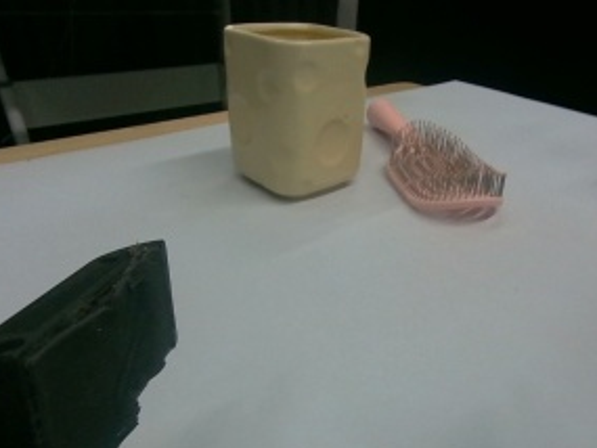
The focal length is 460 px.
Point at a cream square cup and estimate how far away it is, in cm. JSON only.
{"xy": [294, 61], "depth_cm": 28.0}
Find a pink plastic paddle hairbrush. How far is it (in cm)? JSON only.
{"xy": [451, 185], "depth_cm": 35.7}
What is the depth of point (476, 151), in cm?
45.7
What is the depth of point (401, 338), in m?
0.22
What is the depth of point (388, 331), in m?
0.23
